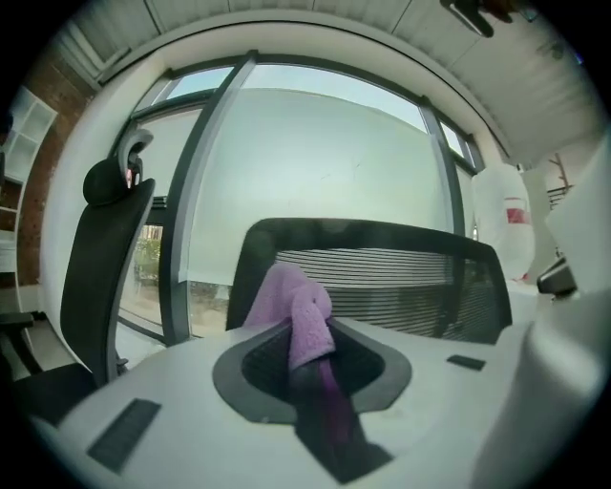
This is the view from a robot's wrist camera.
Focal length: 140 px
From the look of it, the spot at pixel x=412, y=167 is 30.7 inches from the camera.
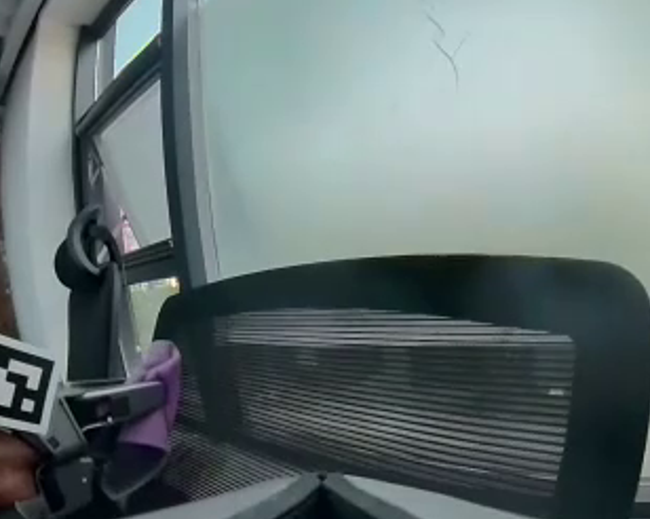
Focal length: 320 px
From the look of it, the cloth near x=150, y=431 is 10.5 inches from the camera.
